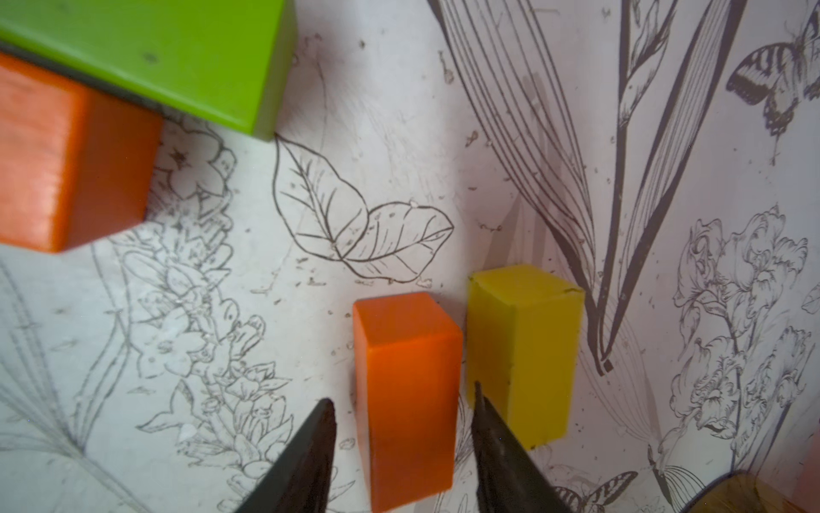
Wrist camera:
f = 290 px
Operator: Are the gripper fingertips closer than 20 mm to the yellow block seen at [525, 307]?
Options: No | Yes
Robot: No
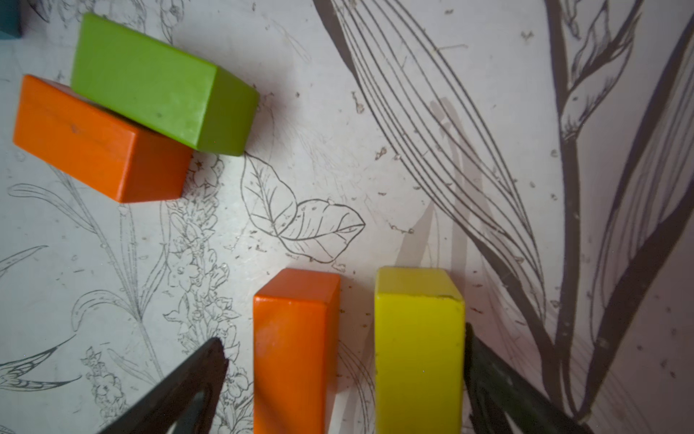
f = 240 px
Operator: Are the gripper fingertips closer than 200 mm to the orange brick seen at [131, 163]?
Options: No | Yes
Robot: Yes
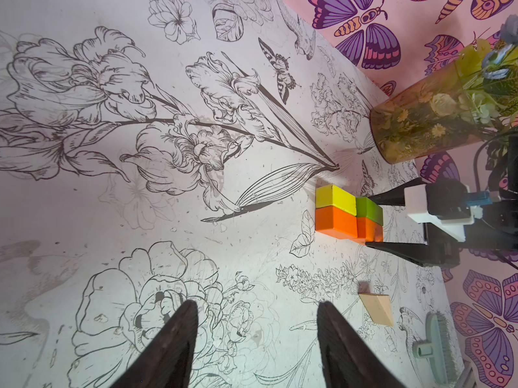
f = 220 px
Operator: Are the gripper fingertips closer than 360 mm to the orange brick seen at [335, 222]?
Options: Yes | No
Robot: Yes
